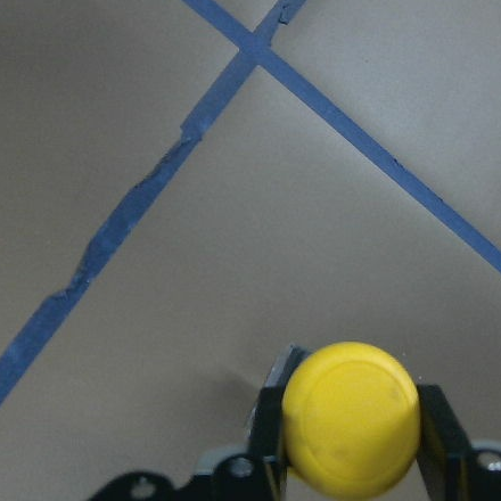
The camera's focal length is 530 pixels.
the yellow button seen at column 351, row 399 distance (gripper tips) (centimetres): 2.2
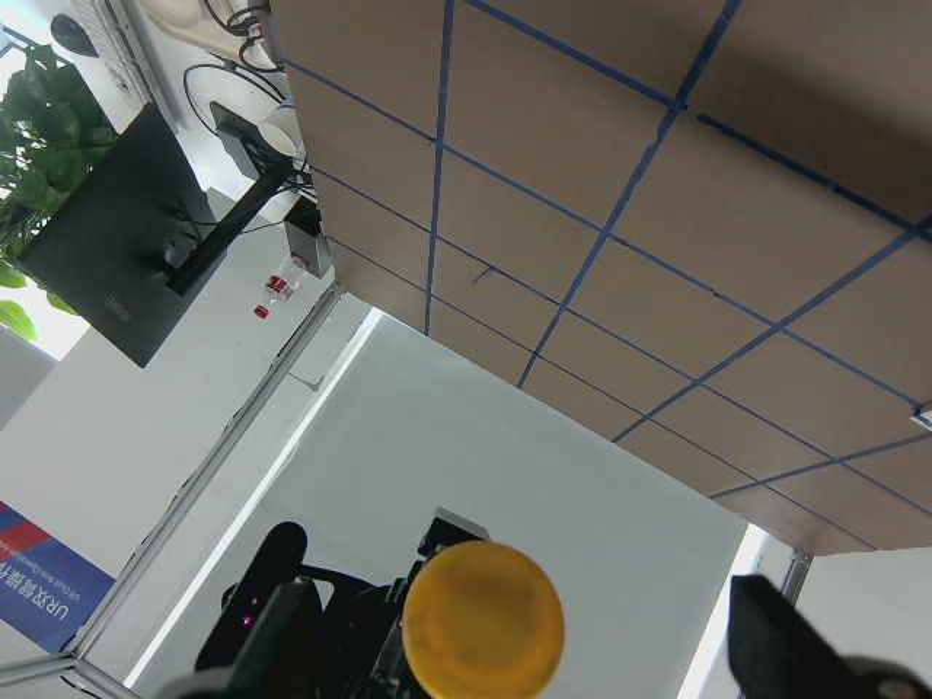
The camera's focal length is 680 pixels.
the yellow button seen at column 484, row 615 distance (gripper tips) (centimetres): 2.0
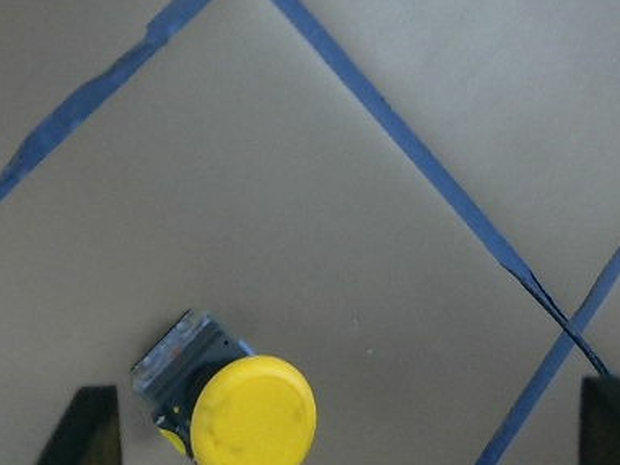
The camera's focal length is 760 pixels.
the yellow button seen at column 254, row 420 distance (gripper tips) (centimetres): 6.9
